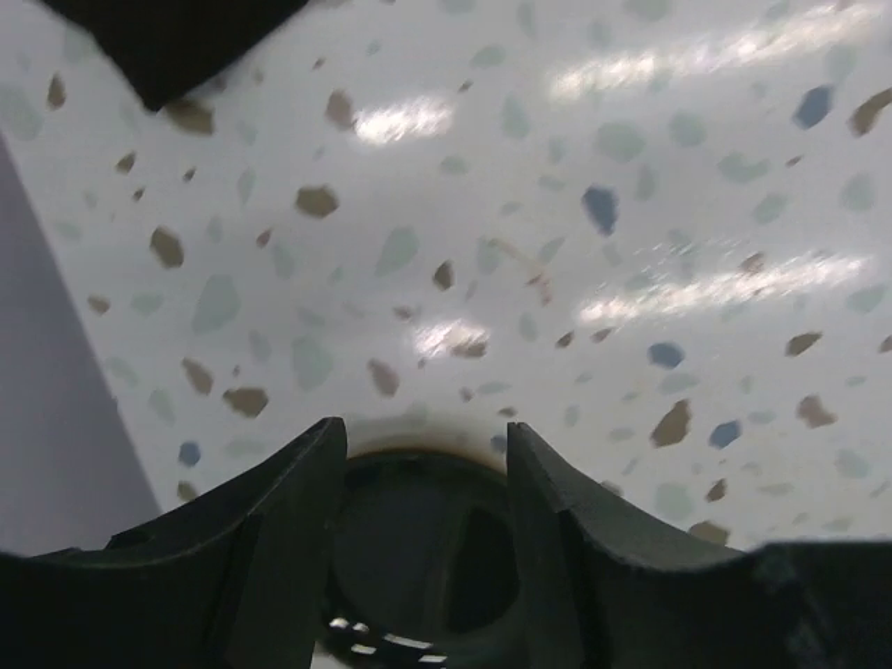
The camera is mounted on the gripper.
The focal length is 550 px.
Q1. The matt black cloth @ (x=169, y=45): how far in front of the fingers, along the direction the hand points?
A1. Approximately 132 millimetres

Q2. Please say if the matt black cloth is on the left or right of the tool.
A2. Left

